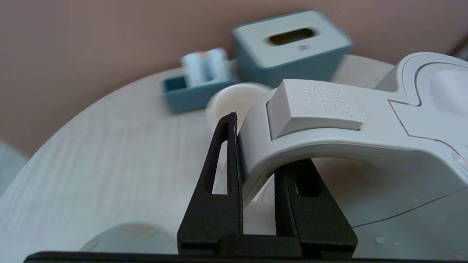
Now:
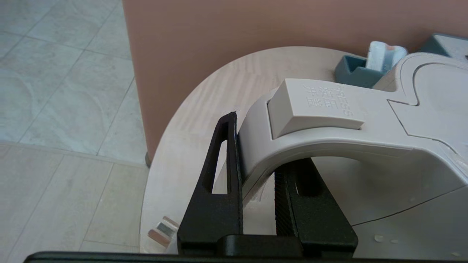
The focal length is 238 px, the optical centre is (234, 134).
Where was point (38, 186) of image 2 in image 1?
out of view
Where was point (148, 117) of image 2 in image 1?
hidden
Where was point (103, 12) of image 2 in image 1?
hidden
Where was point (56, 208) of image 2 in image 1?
out of view
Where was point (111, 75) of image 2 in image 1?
hidden
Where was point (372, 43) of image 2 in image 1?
[186, 56]
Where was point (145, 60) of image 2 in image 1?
[17, 143]
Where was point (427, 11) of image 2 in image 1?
[219, 12]
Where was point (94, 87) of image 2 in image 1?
hidden
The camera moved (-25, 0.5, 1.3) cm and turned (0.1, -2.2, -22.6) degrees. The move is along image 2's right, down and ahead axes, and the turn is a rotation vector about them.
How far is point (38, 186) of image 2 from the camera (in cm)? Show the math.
Match in image 1: out of view, so can't triangulate
Depth ≈ 91.4 cm
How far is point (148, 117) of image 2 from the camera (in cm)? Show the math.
Match in image 1: hidden, so can't triangulate
Depth ≈ 76.2 cm
